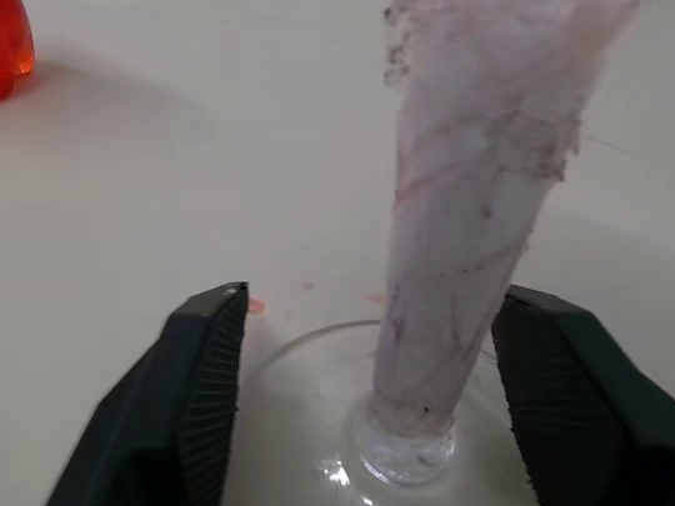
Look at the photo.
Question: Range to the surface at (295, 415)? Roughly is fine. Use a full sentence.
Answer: The camera is separated from the surface at (295, 415) by 4 inches.

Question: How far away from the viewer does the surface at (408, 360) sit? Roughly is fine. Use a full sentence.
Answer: From where the picture was taken, the surface at (408, 360) is about 3 inches away.

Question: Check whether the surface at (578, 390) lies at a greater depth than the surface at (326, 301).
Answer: No

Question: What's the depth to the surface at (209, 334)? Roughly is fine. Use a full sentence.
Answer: The surface at (209, 334) is at a depth of 3 inches.

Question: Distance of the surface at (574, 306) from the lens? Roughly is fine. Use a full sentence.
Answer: The surface at (574, 306) appears at a camera distance of 3 inches.

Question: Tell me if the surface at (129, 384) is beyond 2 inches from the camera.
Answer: Yes

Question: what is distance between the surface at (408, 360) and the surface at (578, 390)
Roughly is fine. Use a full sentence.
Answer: Going straight from the surface at (408, 360) to the surface at (578, 390) covers 1 inch.

